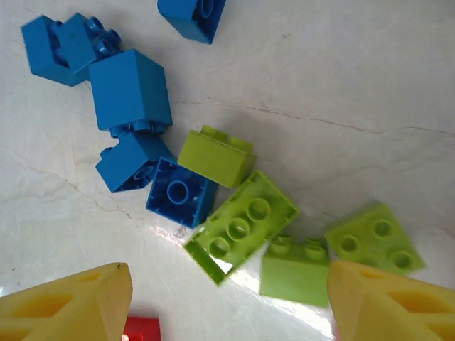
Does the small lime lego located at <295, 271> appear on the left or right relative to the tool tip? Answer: right
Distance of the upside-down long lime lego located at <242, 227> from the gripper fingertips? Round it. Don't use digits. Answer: seven centimetres
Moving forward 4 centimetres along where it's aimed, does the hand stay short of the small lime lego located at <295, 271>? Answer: no
